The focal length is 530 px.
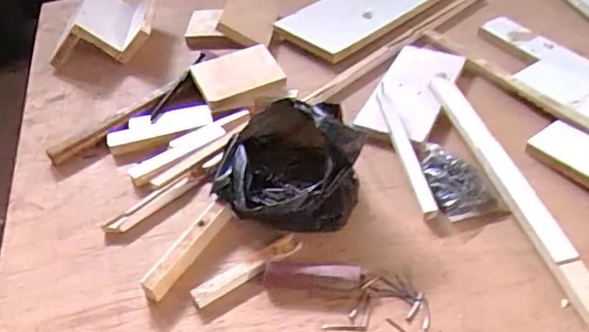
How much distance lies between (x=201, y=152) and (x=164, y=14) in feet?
1.173

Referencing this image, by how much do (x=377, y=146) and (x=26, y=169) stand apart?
47.0 cm

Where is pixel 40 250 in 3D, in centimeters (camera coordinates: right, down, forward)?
(-29.7, 9.9, 61.7)

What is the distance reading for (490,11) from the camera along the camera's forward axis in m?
0.880

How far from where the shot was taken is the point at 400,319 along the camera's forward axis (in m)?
0.539

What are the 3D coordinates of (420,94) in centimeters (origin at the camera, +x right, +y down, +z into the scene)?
(17.6, -10.0, 73.7)

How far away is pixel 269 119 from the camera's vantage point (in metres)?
0.674

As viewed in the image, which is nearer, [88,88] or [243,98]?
[243,98]

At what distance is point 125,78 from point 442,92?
1.586 ft

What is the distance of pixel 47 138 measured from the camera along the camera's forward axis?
29.49 inches

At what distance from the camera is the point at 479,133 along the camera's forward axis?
27.19 inches

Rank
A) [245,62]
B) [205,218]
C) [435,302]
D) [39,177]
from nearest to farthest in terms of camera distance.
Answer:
[435,302]
[205,218]
[39,177]
[245,62]

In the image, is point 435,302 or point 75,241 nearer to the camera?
point 435,302

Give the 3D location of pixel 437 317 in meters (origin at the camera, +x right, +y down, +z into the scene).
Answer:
(0.145, 0.153, 0.533)

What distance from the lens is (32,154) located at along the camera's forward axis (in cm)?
72.9

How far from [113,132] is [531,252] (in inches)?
21.57

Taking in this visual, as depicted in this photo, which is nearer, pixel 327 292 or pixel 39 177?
pixel 327 292

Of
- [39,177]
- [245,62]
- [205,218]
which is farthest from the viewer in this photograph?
[245,62]

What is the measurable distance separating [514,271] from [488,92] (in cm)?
28.7

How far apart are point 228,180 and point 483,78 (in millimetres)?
398

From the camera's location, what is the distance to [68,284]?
0.585 m

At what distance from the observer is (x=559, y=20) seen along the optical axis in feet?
2.739

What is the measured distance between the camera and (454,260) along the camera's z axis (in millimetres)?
576
